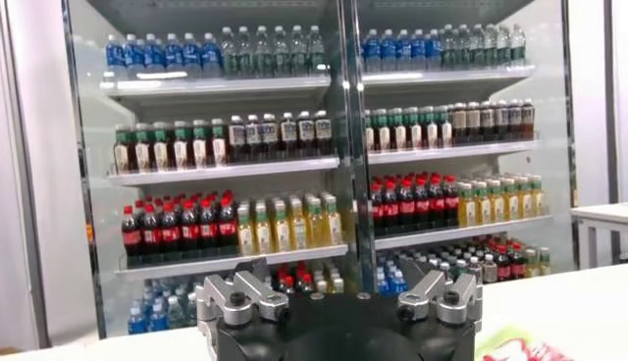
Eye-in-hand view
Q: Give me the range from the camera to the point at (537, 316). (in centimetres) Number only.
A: 52.6
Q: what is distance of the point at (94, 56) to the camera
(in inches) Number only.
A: 48.8
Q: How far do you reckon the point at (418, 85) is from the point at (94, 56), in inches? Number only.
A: 53.9
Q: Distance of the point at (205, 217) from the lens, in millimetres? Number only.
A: 1276
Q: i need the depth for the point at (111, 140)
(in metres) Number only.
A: 1.278
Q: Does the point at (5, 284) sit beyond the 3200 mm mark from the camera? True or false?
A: False.
